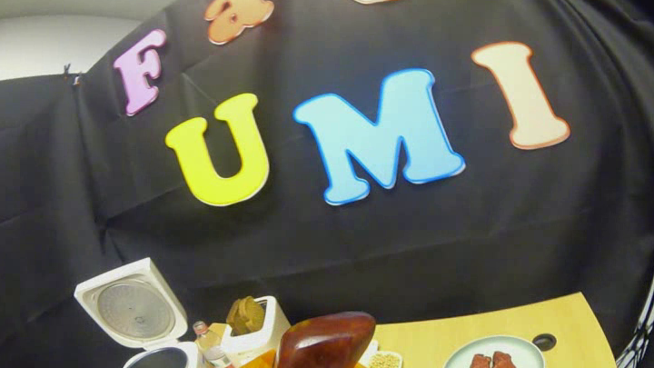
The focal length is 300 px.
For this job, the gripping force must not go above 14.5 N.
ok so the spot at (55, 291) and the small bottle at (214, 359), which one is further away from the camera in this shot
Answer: spot at (55, 291)
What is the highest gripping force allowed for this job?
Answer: The highest gripping force allowed is 14.5 N.
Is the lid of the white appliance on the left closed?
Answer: No, its lid is open.
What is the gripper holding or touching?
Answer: The gripper can't be clearly seen in this photo, so there is no sign of it holding anything.
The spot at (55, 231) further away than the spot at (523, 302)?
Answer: Yep
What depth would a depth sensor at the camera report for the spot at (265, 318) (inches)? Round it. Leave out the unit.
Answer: 22
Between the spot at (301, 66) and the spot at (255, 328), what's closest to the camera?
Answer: spot at (255, 328)
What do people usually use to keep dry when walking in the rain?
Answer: An umbrella or a raincoat
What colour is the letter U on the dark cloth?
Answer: Bright yellow
